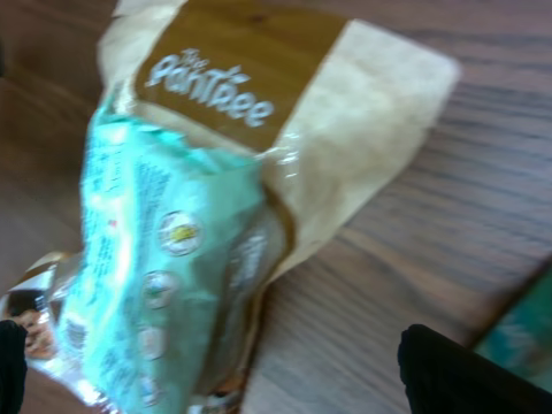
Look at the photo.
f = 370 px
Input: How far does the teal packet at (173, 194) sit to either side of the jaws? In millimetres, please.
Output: left by 14mm
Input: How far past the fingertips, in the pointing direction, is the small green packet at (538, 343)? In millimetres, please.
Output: 13mm
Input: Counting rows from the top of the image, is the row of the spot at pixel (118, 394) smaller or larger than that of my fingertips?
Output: larger
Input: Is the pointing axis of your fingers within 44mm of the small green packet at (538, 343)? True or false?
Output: false
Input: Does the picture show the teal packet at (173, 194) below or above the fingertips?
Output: above
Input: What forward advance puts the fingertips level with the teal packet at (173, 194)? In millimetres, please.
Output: 25mm
